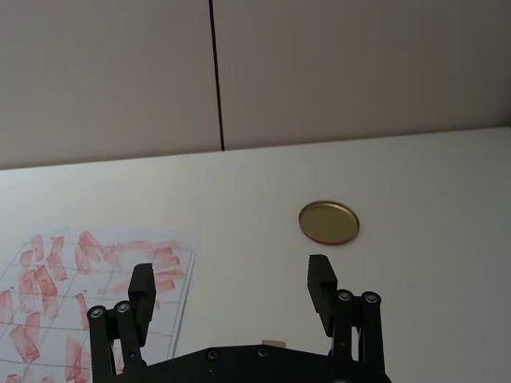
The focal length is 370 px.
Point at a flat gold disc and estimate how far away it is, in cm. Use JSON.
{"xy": [328, 222], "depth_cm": 40.4}
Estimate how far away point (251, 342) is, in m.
0.310
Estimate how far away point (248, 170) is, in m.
0.485
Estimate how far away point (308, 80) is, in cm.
47.9
